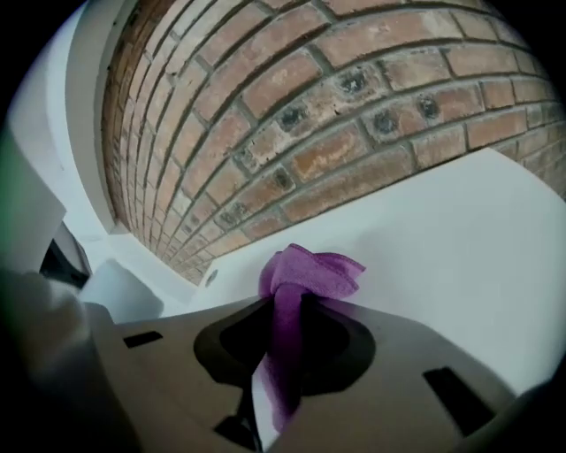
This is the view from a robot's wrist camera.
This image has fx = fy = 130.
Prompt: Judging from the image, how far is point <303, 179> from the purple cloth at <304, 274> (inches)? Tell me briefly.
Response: Around 6 inches, point to point.

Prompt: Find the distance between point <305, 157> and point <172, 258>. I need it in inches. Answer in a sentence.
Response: That's roughly 38 inches.

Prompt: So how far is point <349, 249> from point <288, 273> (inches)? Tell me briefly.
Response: Just about 4 inches.

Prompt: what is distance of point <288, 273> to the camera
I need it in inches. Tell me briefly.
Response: About 4 inches.

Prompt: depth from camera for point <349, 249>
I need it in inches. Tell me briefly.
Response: Depth: 7 inches.

